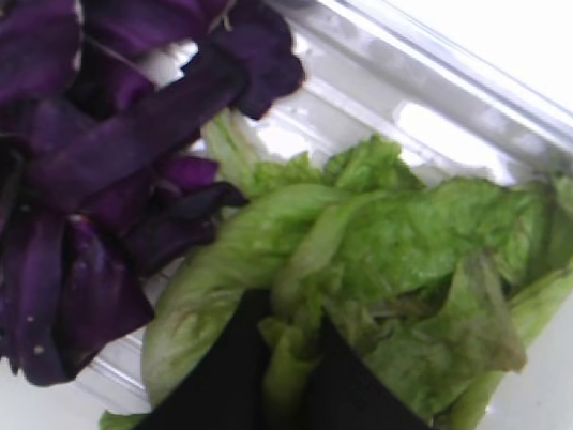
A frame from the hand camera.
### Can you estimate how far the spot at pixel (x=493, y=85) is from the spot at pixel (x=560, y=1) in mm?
24

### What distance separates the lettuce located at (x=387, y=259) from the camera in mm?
114

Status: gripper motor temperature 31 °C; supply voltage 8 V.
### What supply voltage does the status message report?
The reported supply voltage is 8 V.

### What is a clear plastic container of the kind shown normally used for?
Holding or storing food

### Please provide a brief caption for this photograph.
Purple and green leaves in a clear tray

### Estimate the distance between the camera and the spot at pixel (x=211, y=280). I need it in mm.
128

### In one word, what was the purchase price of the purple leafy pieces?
Unknown

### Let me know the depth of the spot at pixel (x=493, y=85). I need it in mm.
118

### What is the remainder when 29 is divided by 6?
The remainder is 5.

